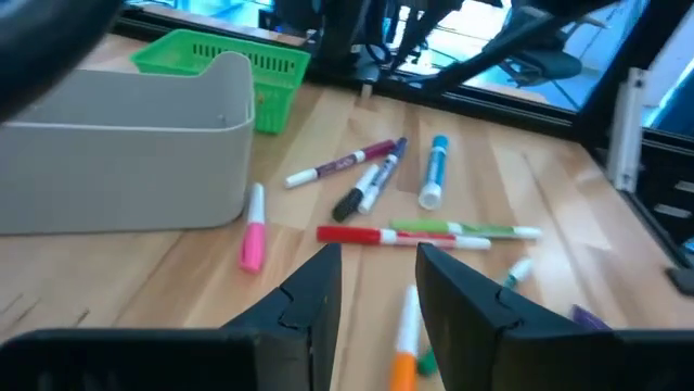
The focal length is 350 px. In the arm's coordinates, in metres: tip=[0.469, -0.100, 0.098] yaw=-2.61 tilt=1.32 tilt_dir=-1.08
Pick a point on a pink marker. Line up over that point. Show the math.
Pink marker: at (253, 239)
Going straight down, the gripper lands: below the picture
Offset right in the picture ≈ -0.062 m
Offset up in the picture ≈ 0.096 m
Picture right, in the arm's axes = (cos(yaw), sin(yaw)) = (cos(-2.61), sin(-2.61)) = (-0.862, -0.507)
Picture up, in the arm's axes = (-sin(yaw), cos(yaw)) = (0.507, -0.862)
Move = offset right · picture right + offset up · picture up = -0.062 · (-0.862, -0.507) + 0.096 · (0.507, -0.862) = (0.102, -0.051) m
Goal = tip + move = (0.469, -0.100) + (0.102, -0.051) = (0.571, -0.151) m
Distance to move = √(0.102² + (-0.051)²) = 0.114 m
Already lined up (within 0.02 m)? 0.114 ≥ 0.02, so no
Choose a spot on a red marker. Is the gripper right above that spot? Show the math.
Red marker: at (363, 235)
Going straight down, the gripper lands: below the picture
Offset right in the picture ≈ 0.013 m
Offset up in the picture ≈ 0.117 m
Picture right, in the arm's axes = (cos(yaw), sin(yaw)) = (cos(-2.61), sin(-2.61)) = (-0.862, -0.507)
Picture up, in the arm's axes = (-sin(yaw), cos(yaw)) = (0.507, -0.862)
Move = offset right · picture right + offset up · picture up = 0.013 · (-0.862, -0.507) + 0.117 · (0.507, -0.862) = (0.048, -0.107) m
Goal = tip + move = (0.469, -0.100) + (0.048, -0.107) = (0.517, -0.207) m
Distance to move = √(0.048² + (-0.107)²) = 0.117 m
Lined up (within 0.02 m)? 0.117 ≥ 0.02, so no
